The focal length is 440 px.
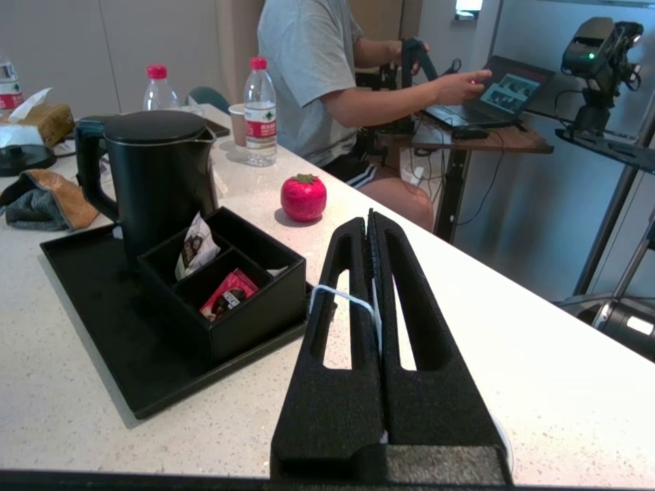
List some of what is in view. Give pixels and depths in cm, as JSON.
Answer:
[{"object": "white CHALI packet", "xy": [197, 249], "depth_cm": 50.4}, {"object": "red ornament", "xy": [303, 198], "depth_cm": 69.4}, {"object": "kettle", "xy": [156, 177], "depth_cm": 51.4}, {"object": "black tray", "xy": [97, 300], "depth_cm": 53.8}, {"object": "red packet", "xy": [228, 292], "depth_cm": 48.0}]

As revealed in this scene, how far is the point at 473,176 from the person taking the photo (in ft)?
6.019

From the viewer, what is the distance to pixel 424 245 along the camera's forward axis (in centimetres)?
67.1

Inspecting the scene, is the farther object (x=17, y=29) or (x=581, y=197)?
(x=17, y=29)

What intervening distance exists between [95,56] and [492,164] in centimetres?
177.0

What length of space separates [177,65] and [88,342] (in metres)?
2.007

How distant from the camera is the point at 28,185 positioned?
0.724 metres

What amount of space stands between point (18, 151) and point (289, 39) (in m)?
0.682

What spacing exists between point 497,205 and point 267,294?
1555 mm

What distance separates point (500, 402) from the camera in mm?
426

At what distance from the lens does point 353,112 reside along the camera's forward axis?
1.171 metres

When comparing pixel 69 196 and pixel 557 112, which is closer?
pixel 69 196

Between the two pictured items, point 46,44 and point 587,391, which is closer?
point 587,391

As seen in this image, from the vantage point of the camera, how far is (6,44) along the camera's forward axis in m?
1.744

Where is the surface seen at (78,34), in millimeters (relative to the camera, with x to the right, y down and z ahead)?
(-1063, -900, 1871)

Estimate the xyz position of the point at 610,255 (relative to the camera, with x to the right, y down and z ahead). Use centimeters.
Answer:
(97.5, 3.4, 149.6)

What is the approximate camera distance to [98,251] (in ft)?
2.064

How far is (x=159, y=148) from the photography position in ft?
1.631
